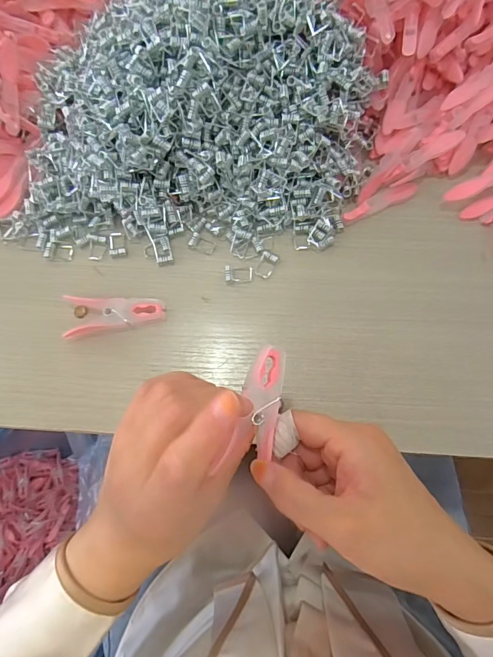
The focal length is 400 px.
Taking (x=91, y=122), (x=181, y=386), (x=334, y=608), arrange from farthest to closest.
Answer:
(x=91, y=122)
(x=334, y=608)
(x=181, y=386)

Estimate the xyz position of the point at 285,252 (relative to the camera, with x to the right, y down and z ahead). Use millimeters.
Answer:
(34, -66, 350)

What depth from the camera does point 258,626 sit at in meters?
0.27

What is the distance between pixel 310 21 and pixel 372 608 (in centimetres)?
45.6

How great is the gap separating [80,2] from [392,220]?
372 mm

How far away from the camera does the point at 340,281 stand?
340 millimetres

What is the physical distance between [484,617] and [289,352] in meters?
0.19

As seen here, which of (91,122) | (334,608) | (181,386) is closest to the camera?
(181,386)

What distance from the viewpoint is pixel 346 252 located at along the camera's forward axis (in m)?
0.35

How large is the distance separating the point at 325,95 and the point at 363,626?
0.40 meters

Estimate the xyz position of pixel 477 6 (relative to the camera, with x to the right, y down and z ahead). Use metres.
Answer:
(0.196, -0.273, 0.343)

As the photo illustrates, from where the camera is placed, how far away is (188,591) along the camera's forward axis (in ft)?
1.35

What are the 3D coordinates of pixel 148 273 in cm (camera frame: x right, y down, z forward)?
(-8.3, -4.6, 34.2)

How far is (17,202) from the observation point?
35.7 cm

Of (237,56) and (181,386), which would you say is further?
(237,56)

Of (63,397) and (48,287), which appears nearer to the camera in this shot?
(63,397)

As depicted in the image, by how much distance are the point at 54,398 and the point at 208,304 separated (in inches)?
5.47

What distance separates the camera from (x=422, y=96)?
37.6 cm

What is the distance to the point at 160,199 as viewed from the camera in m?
0.34

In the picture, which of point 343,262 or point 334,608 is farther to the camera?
point 343,262

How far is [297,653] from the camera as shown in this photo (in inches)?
9.91

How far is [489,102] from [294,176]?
178 mm

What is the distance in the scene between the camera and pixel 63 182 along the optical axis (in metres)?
0.35
